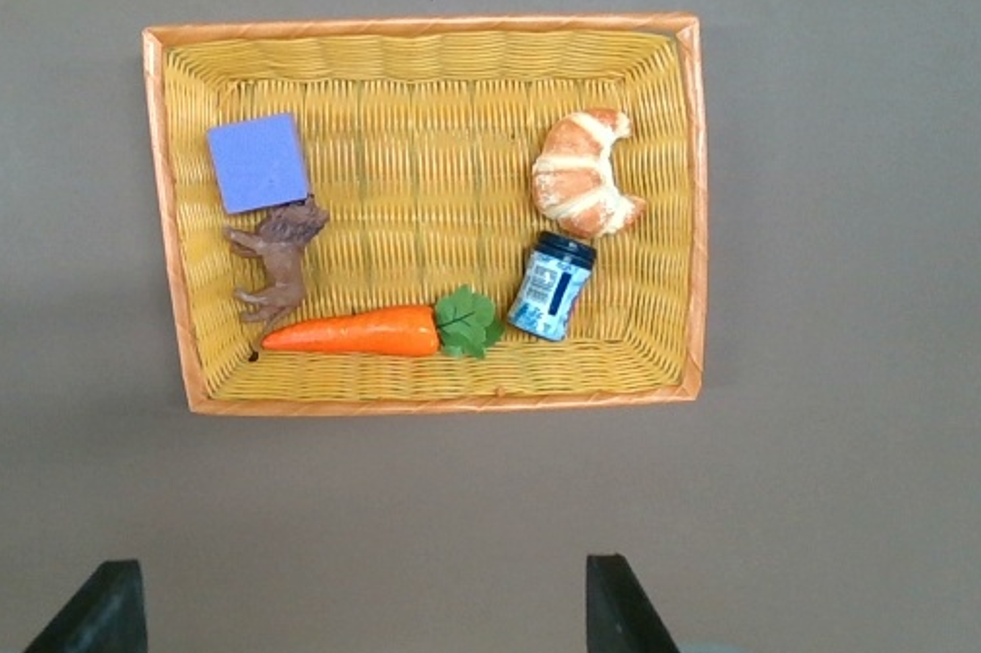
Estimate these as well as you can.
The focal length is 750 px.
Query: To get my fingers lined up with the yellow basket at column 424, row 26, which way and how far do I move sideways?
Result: 1.9 centimetres right
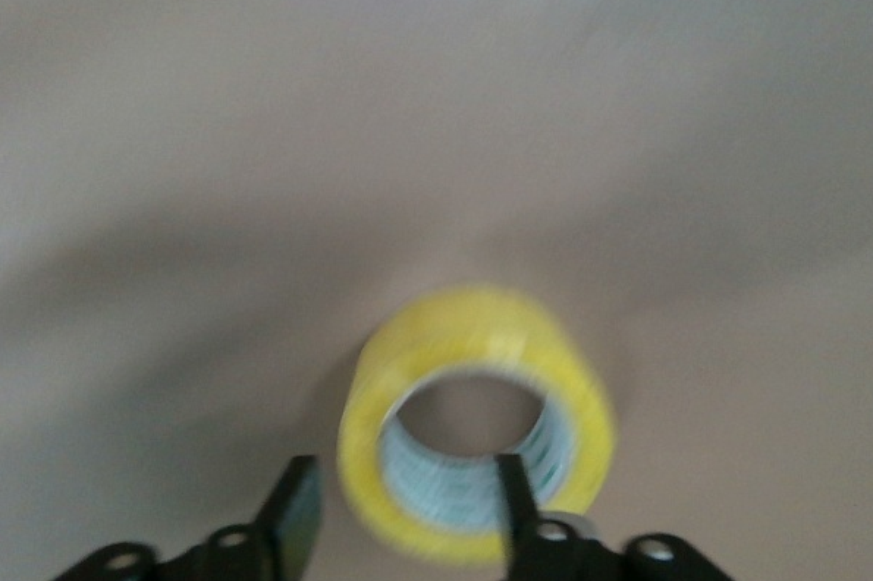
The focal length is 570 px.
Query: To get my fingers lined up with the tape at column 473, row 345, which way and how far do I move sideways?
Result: 2.1 centimetres right
